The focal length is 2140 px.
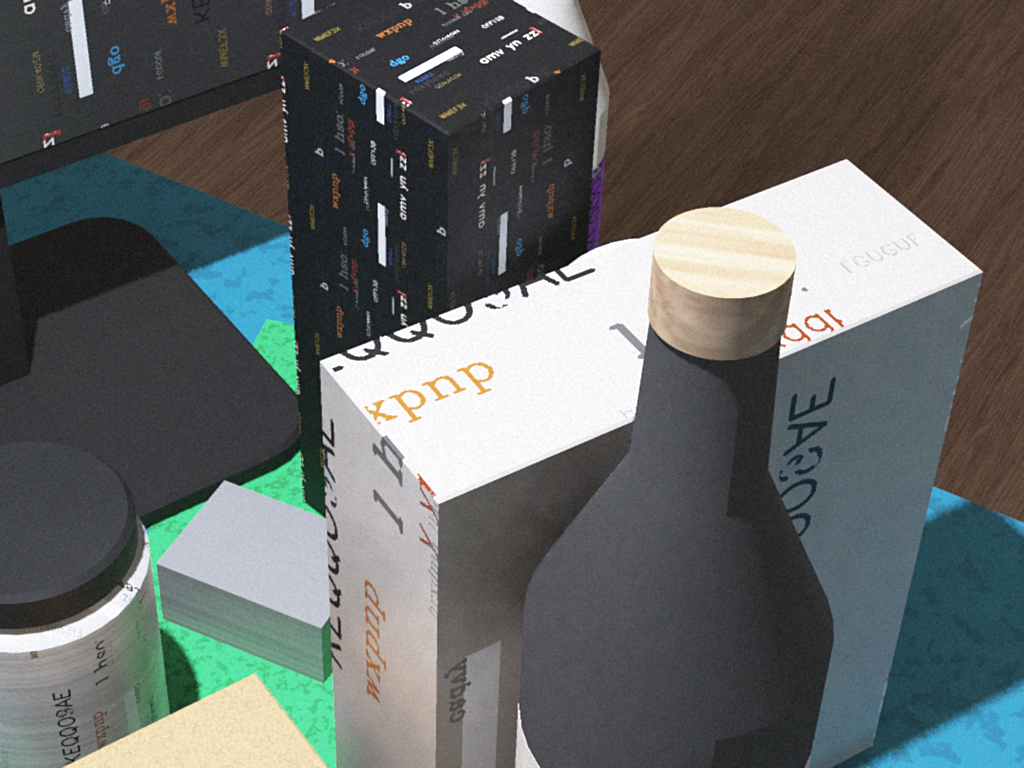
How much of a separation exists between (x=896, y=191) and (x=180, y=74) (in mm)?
1711

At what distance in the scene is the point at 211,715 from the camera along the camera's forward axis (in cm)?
63.6

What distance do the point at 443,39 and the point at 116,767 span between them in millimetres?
241

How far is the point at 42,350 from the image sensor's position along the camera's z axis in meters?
0.851

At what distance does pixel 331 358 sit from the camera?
552 mm

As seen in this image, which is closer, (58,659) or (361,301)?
(58,659)

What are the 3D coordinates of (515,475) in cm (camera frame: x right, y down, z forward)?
(0.1, 2.3, 52.6)

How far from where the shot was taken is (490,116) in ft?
2.094

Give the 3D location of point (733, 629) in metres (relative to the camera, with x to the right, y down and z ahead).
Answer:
(0.051, 0.056, 0.488)

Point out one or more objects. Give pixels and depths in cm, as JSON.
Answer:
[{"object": "block", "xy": [253, 580], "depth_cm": 73.8}]

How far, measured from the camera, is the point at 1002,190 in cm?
240.8

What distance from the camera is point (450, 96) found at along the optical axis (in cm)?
64.1

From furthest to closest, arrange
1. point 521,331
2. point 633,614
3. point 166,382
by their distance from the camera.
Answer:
point 166,382
point 521,331
point 633,614

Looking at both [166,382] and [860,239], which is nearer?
[860,239]

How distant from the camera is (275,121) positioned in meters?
2.462

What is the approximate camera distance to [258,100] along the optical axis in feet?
8.173

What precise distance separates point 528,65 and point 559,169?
0.040 m

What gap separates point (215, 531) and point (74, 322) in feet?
0.497
